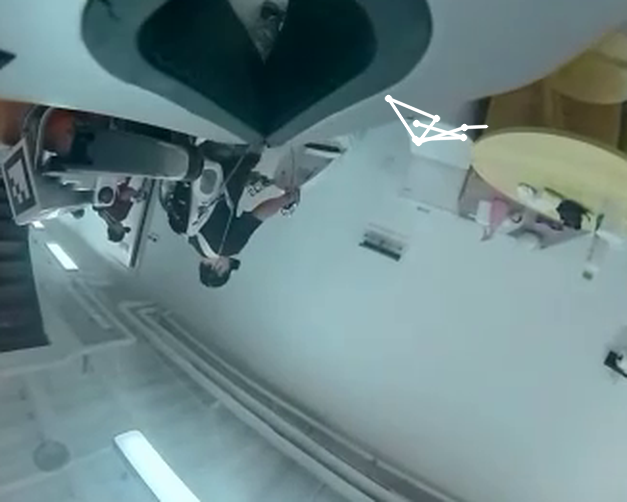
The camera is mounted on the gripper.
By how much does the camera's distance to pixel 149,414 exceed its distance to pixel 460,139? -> Roughly 0.49 m.
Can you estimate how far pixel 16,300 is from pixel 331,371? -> That's roughly 2.92 m.
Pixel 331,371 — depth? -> That's 2.14 m.
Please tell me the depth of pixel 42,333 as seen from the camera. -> I'd estimate 1.84 m.
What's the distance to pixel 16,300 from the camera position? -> Pixel 16,300 sits about 1.79 m away.
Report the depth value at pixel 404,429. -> Looks like 1.87 m.
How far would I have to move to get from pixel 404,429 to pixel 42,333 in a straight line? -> It comes to 3.16 m.
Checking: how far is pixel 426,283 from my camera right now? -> 1.94 m, roughly.
